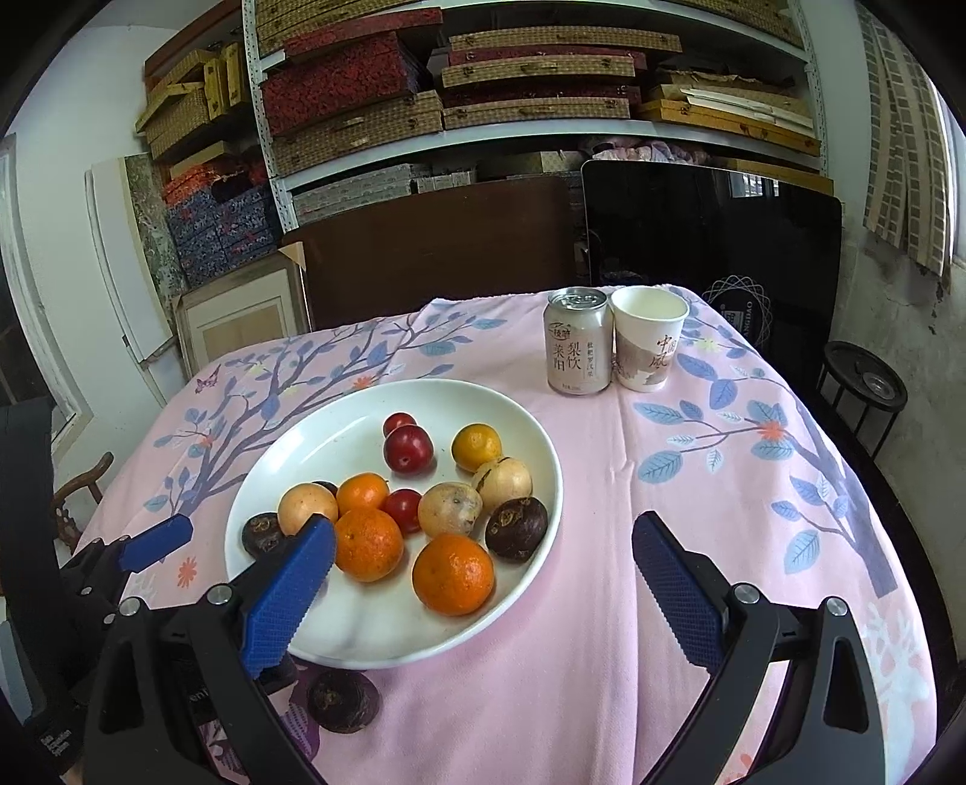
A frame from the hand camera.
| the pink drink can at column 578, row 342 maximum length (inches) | 4.1 |
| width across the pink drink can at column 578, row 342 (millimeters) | 62 |
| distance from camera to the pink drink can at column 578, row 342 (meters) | 0.314 |
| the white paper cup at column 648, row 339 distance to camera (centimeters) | 29.6 |
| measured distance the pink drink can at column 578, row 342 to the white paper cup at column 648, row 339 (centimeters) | 6.2 |
